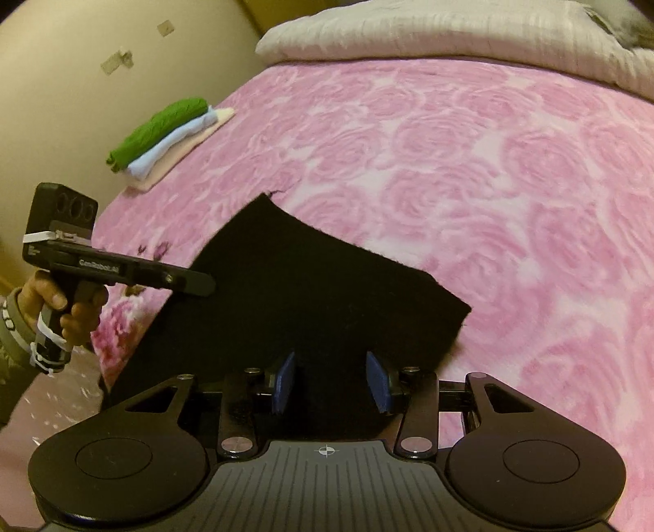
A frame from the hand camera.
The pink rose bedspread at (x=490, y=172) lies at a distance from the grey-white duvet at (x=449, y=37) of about 41 cm.
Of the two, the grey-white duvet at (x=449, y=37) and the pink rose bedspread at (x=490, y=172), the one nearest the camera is the pink rose bedspread.
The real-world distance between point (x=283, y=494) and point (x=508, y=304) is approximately 22 cm.
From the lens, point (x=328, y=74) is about 66 cm away.
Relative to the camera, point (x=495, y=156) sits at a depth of 30 cm.
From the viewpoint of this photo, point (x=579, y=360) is 16 cm away.
